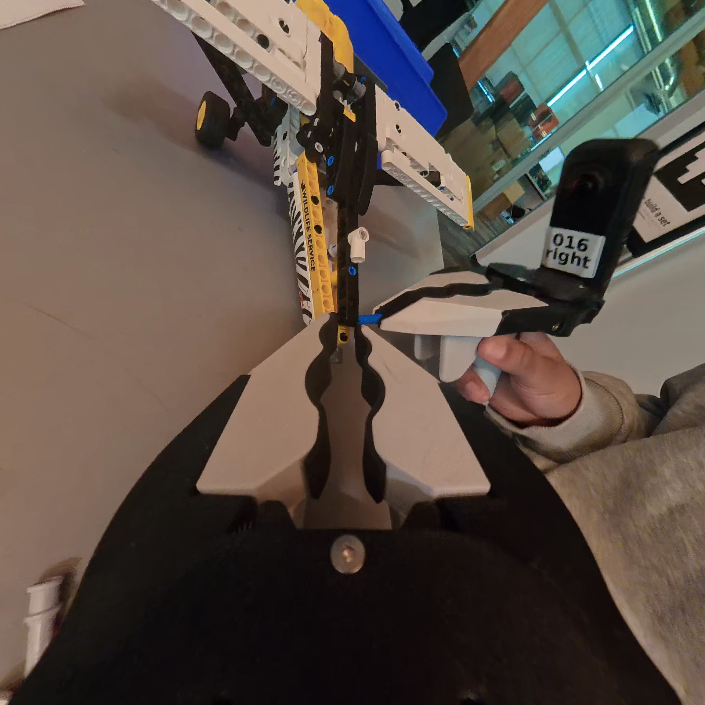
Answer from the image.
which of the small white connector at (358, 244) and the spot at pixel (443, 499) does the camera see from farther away the small white connector at (358, 244)
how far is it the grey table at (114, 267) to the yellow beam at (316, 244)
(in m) 0.093 meters
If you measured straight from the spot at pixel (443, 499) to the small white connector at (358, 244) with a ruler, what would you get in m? 0.117 meters
